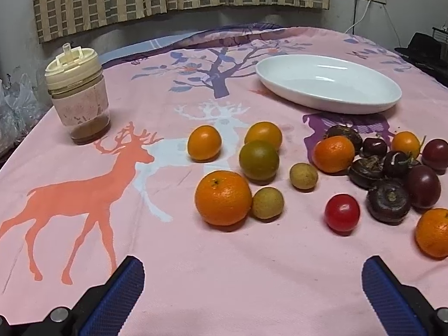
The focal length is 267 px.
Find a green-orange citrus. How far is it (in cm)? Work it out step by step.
Position in the image: (259, 159)
Edge pixels: (238, 161), (279, 161)
Size in pixels = 279 - 238 = 41 px
True size ≈ 3.8 cm
Distance = focal length × true size / size in pixels = 267 × 3.8 / 41 = 24.7 cm
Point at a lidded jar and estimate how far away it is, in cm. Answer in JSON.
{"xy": [78, 96], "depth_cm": 26.8}
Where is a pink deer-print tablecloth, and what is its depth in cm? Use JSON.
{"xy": [256, 333], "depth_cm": 14.4}
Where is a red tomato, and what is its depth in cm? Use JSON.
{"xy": [342, 213], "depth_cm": 19.7}
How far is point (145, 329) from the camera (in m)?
0.142
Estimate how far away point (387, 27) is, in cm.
119.3
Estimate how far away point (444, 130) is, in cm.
34.7
